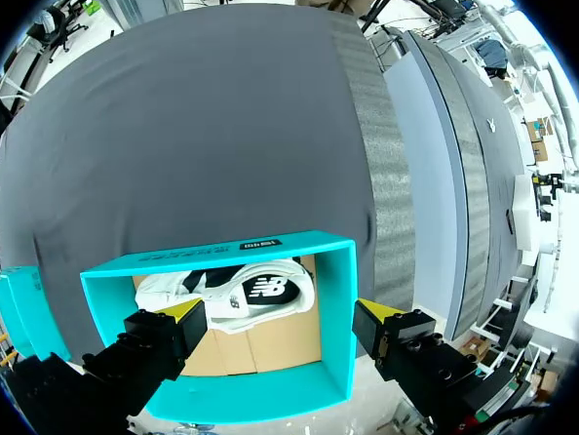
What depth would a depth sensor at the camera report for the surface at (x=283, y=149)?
35.5 centimetres
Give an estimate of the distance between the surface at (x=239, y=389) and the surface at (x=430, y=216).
83.1 centimetres
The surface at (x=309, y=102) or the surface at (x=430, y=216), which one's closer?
The surface at (x=309, y=102)
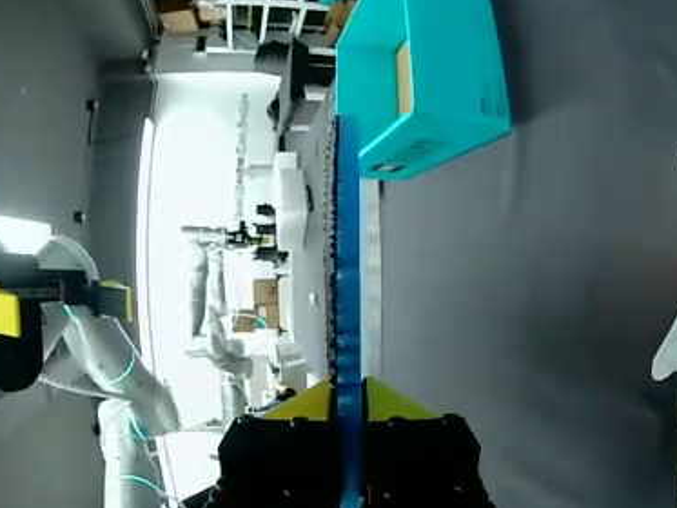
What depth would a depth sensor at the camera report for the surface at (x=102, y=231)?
431.5 centimetres
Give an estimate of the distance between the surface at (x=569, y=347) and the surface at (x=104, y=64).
597.2 centimetres
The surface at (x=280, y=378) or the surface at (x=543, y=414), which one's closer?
The surface at (x=543, y=414)
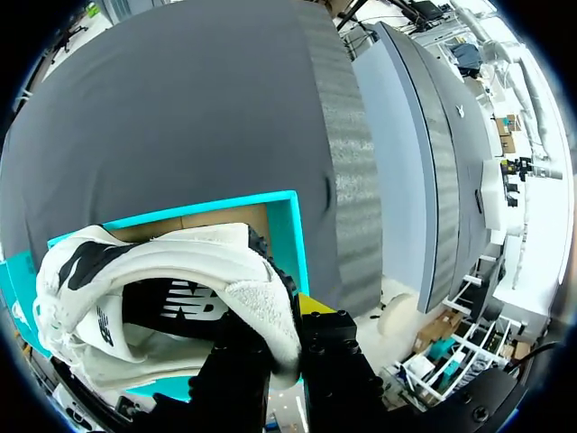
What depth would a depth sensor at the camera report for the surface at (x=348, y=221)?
38.2 centimetres
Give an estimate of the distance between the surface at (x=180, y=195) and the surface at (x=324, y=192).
25.8 centimetres
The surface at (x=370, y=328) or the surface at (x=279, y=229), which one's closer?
The surface at (x=279, y=229)
